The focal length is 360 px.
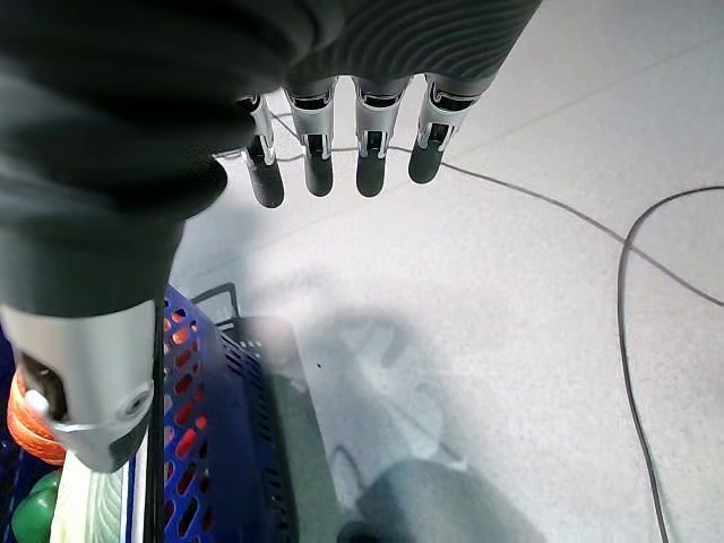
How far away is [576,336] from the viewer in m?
0.524

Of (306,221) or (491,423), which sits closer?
(491,423)

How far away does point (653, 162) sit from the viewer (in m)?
0.600

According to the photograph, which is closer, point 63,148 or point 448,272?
point 63,148

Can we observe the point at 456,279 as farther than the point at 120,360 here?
Yes

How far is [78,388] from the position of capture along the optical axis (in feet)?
0.210

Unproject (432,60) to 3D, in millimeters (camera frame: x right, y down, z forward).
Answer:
(20, -53, 85)

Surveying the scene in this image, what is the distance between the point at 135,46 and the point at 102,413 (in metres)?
0.063

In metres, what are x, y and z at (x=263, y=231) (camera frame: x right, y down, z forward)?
(-0.179, -0.124, 0.780)

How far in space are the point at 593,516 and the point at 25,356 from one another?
0.580 metres

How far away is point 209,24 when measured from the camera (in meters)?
0.049

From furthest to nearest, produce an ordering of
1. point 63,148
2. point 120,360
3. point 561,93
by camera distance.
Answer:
point 561,93
point 120,360
point 63,148

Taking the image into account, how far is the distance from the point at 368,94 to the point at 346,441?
0.508 meters

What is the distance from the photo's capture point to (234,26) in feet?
0.173

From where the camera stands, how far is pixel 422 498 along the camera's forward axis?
491 millimetres

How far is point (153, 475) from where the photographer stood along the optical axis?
8.15 inches

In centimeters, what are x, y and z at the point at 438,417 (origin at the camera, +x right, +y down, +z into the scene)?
(13.7, 19.0, 52.8)

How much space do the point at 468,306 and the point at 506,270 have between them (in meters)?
0.085

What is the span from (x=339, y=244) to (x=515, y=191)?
333 millimetres

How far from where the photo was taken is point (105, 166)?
0.047 m

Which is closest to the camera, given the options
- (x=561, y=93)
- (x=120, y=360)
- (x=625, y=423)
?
(x=120, y=360)

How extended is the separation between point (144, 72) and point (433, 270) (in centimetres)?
60.7

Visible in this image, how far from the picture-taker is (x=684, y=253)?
528 mm
